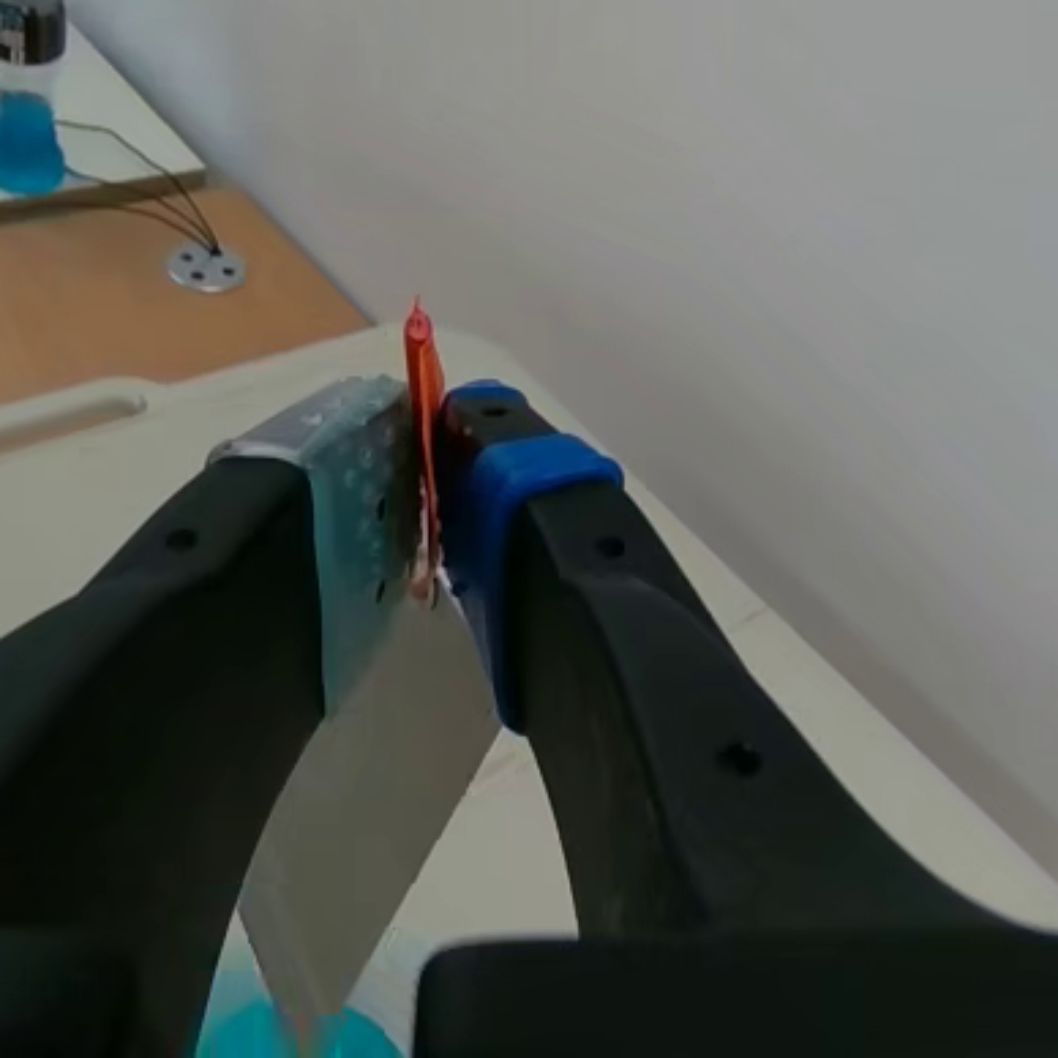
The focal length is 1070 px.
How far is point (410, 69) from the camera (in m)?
0.865
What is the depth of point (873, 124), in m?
0.599
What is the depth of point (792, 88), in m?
0.628
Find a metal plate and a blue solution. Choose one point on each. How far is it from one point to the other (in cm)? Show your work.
Metal plate: pixel (197, 268), depth ~ 100.0 cm
Blue solution: pixel (28, 164), depth ~ 99.1 cm
Offset in the image plane ~ 18.4 cm
Depth offset = 100.0 - 99.1 = 0.9 cm
Total distance = sqrt(offset in the image plane**2 + depth offset**2) = sqrt(18.4**2 + 0.9**2) = 18.4 cm
